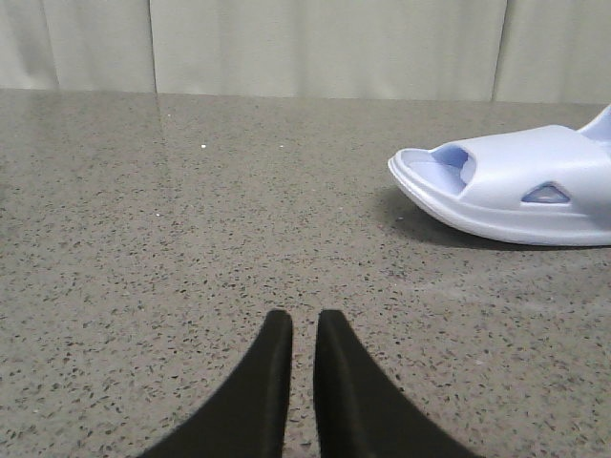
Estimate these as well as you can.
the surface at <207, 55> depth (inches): 23.2
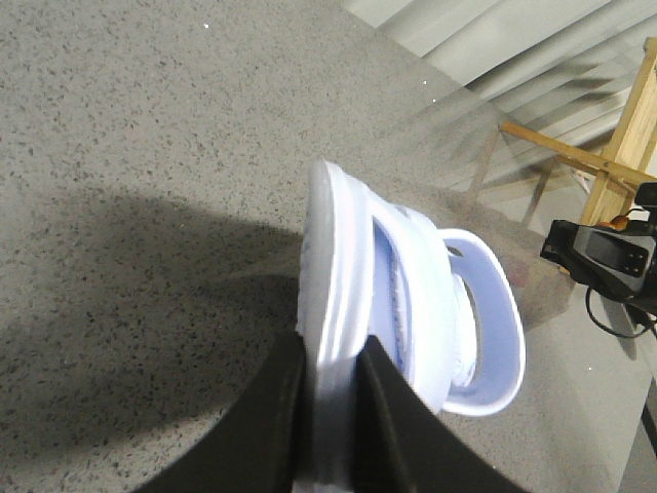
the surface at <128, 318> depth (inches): 8.8
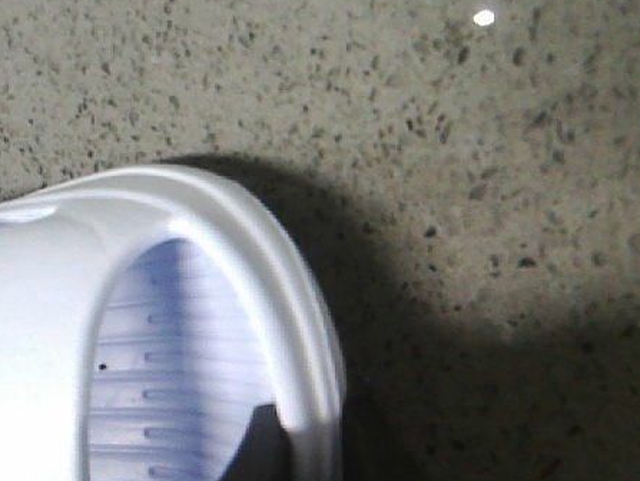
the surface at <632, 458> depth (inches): 4.6
